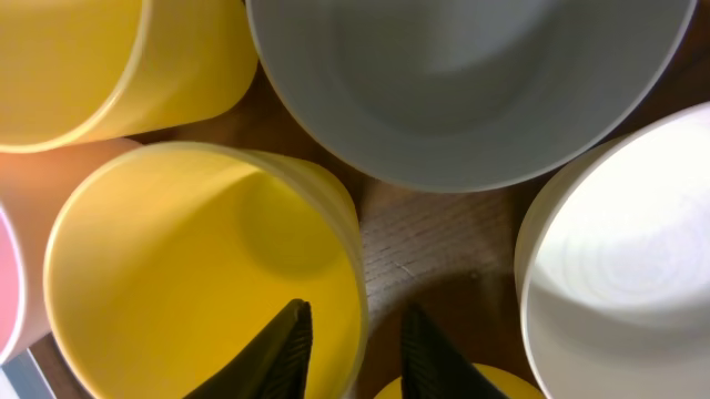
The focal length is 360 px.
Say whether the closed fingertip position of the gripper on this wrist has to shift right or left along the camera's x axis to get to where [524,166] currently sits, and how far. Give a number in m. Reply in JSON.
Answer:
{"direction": "right", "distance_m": 0.051}

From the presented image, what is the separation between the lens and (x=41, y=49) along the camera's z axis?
111 mm

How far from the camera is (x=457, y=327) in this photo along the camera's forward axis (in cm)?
16.2

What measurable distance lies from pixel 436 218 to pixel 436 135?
3.6cm

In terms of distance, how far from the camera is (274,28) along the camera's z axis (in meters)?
0.111

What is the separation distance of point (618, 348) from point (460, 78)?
0.131 metres

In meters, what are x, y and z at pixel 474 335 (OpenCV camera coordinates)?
(0.055, 0.062, 0.162)

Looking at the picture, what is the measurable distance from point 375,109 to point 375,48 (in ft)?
0.082

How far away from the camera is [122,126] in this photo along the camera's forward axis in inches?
3.51

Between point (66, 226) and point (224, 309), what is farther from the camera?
point (224, 309)

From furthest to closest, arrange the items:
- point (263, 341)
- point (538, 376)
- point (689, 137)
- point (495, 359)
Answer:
point (495, 359) → point (689, 137) → point (538, 376) → point (263, 341)

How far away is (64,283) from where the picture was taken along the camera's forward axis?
3.59 inches

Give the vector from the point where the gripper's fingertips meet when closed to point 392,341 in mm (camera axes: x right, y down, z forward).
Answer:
(19, 32, 72)

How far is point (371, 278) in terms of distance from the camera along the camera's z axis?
0.163 metres

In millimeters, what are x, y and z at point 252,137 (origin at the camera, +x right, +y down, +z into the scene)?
(-44, -26, 158)

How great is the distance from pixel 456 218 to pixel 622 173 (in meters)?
0.066

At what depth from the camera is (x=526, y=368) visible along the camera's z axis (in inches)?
6.33

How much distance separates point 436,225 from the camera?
156 mm

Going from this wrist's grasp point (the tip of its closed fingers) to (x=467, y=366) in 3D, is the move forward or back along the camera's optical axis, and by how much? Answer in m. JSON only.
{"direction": "back", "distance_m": 0.033}

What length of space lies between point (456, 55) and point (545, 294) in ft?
0.346

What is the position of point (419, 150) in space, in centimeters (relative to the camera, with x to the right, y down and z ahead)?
(2.5, -1.8, 13.3)

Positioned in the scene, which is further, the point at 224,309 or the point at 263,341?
the point at 224,309

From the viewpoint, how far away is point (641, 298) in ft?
0.485

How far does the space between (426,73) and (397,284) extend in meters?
0.091

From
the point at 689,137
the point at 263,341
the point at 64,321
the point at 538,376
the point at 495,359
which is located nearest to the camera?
the point at 263,341

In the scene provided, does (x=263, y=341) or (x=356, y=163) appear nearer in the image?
(x=263, y=341)

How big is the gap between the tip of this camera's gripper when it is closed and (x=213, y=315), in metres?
0.056
